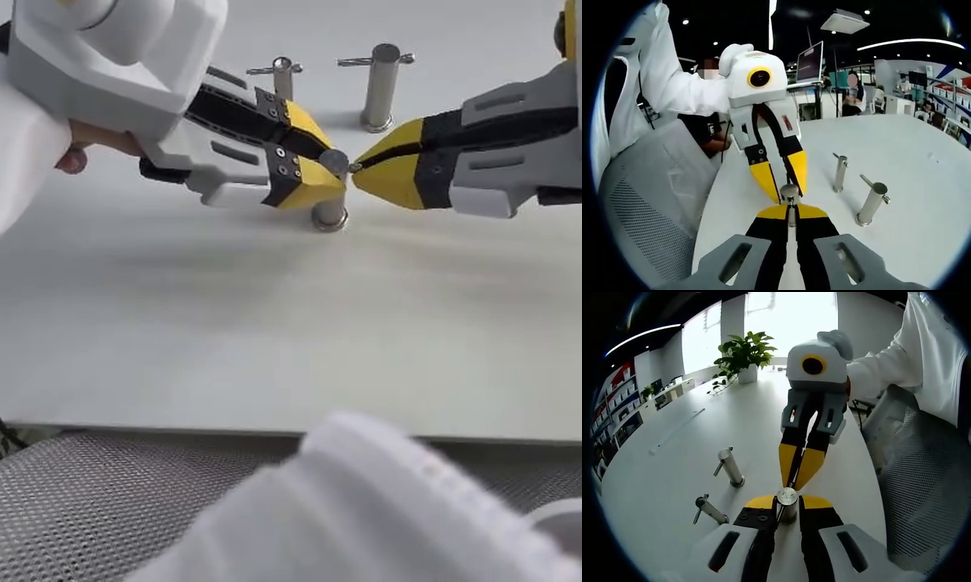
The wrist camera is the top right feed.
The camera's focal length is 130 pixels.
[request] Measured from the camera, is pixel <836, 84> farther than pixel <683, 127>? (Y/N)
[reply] Y
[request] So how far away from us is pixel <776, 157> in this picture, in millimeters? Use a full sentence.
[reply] The range from the camera to pixel <776, 157> is 315 mm.
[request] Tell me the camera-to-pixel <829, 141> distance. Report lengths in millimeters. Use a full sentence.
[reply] Pixel <829, 141> is at a depth of 363 mm.
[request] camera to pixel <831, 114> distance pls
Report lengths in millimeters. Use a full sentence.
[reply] Seen from the camera, pixel <831, 114> lies at a depth of 2033 mm.
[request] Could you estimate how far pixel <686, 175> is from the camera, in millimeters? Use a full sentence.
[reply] Measured from the camera, pixel <686, 175> is 205 mm away.
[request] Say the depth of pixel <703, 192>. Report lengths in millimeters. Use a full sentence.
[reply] The camera sees pixel <703, 192> at a depth of 223 mm.
